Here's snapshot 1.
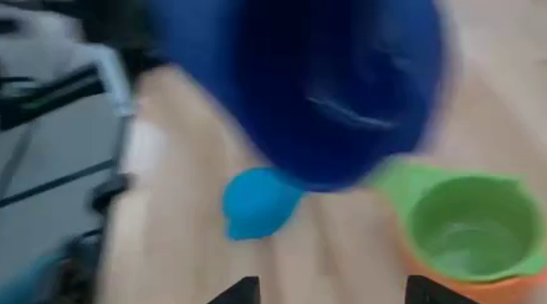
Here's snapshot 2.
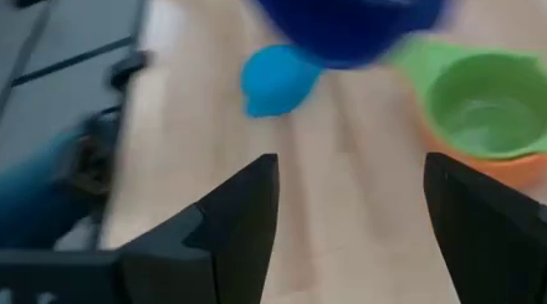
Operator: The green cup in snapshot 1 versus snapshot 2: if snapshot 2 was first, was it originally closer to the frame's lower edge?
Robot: no
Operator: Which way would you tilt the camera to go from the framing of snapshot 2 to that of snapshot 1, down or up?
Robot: up
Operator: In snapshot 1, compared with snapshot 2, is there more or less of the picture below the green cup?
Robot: less
